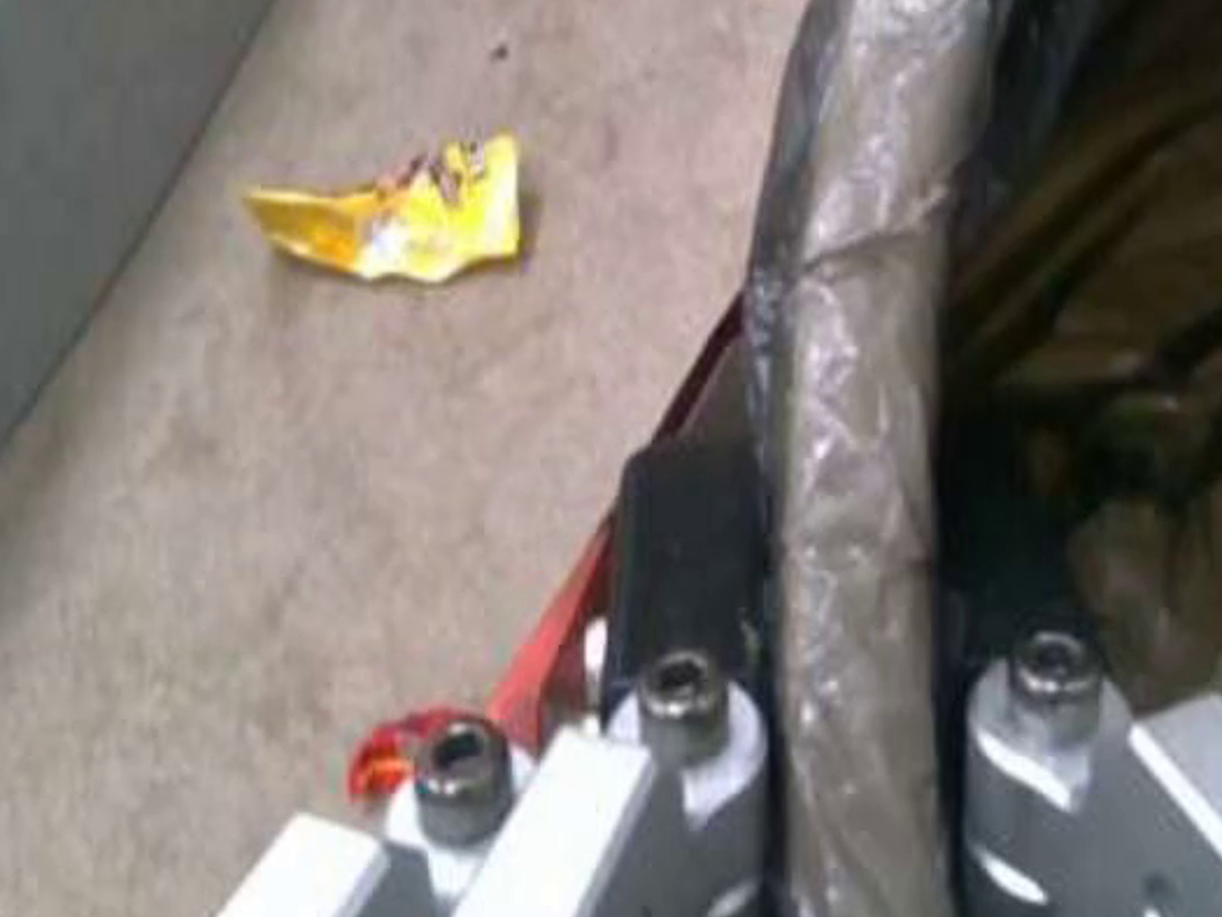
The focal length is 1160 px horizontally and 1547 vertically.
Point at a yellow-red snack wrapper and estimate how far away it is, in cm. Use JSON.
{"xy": [441, 217], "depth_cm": 86.9}
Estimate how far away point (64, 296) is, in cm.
83.5
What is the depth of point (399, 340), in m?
0.836
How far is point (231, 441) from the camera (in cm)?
80.4
